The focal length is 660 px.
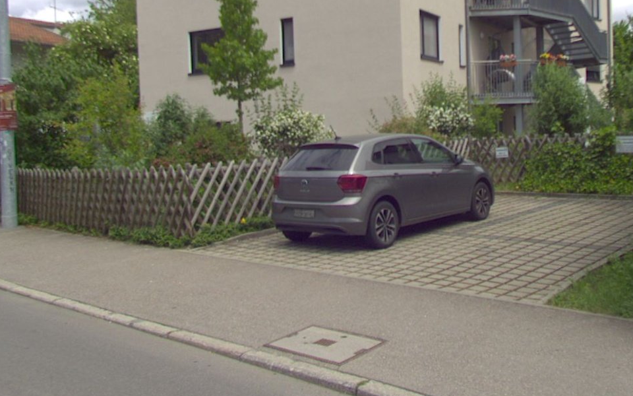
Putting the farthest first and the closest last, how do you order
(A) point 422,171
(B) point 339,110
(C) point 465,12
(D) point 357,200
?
(C) point 465,12
(B) point 339,110
(A) point 422,171
(D) point 357,200

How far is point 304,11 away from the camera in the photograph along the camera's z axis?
1789cm

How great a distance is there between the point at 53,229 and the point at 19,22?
39632 millimetres

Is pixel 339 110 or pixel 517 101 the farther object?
pixel 517 101

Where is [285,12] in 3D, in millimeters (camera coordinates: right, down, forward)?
(-869, -5078, 18200)

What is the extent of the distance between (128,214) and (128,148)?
272cm

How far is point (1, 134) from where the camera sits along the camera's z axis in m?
14.1

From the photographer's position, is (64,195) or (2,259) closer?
(2,259)

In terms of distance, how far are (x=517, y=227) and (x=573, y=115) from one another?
5.22m

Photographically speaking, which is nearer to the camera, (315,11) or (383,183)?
(383,183)

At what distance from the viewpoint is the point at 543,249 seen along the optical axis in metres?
7.73

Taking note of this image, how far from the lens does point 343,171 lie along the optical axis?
27.2 feet

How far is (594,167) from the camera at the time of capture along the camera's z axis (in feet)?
40.2

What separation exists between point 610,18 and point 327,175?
87.9ft

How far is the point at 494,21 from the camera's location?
2191 centimetres

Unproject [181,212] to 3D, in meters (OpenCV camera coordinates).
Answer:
(-1.88, 0.18, 9.33)

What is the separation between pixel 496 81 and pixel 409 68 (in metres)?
5.68

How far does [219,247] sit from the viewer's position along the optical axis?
934 centimetres

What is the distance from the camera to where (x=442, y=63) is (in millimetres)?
18771

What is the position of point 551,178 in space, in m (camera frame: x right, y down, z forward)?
(4.66, -0.38, 12.88)

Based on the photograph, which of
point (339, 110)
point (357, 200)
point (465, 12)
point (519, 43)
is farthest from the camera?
point (519, 43)

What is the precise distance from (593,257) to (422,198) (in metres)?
2.57

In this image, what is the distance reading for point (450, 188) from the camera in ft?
31.0
